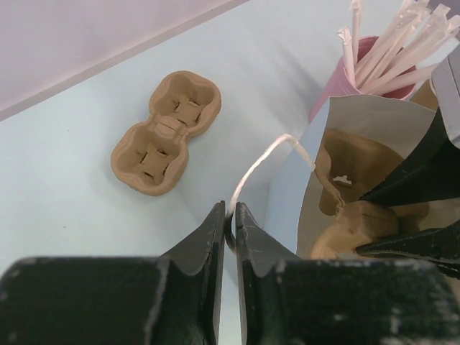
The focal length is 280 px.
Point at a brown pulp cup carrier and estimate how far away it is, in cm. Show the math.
Position in the image: (151, 156)
Edges: (131, 187), (203, 78)
Size in pixels = √((203 - 131)² + (187 - 78)²) = 131 px
Physical size ≈ 21.1 cm
Depth = focal length · physical size / size in pixels = 280 · 21.1 / 131 = 45.1 cm
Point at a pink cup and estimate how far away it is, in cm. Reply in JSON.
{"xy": [338, 86], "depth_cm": 39.7}
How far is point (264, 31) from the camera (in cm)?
58.2
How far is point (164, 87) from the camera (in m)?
0.46
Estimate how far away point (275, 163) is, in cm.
49.4
